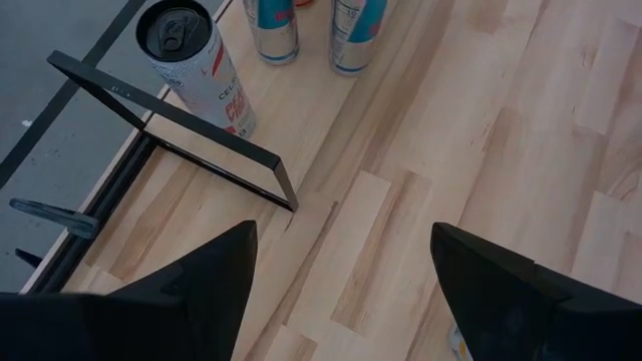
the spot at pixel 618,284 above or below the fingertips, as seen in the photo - Below
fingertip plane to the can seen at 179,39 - 15.2 cm
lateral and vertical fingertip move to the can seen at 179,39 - Left by 11.3 cm, up by 7.3 cm
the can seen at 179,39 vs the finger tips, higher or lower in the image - Higher
